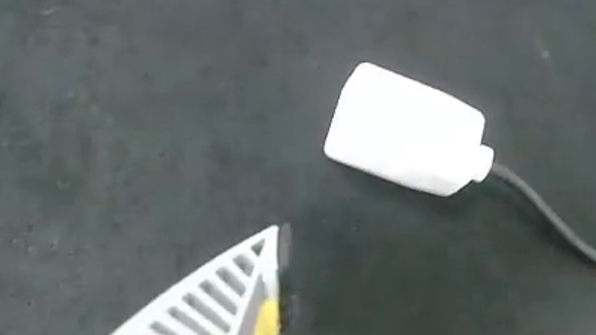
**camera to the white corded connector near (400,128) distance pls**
Around 222 millimetres.

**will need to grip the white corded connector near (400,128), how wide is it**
Around 33 millimetres.

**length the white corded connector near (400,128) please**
Around 57 millimetres.

